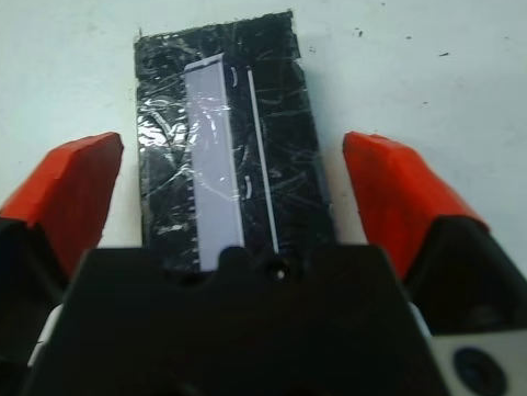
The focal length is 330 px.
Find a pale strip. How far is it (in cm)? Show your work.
Position in the image: (229, 151)
Edge pixels: (192, 164), (234, 160)
Span in the image = √((234 − 192)² + (164 − 160)²) = 42 px
Physical span ≈ 1.3 cm
Distance from the camera = focal length × physical span / span in the image = 330 × 1.3 / 42 = 10.2 cm
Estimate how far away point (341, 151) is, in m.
0.122
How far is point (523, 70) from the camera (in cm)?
12.3
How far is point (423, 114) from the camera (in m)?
0.122
